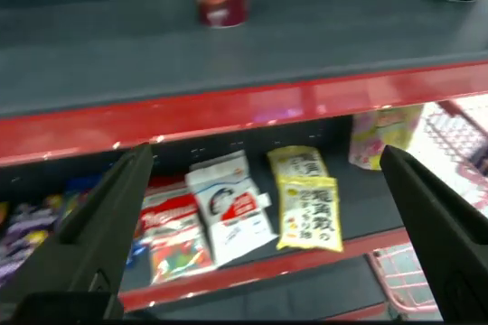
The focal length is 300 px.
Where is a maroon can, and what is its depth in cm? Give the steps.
Pixel: (227, 18)
Endpoints: (199, 13), (247, 13)
Apparent size = 247 - 199 = 48 px
Real size ~ 6.3 cm
Distance = focal length * real size / apparent size = 300 * 6.3 / 48 = 39.4 cm
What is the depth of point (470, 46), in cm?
33.2
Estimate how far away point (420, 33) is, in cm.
35.9
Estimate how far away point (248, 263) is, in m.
0.59
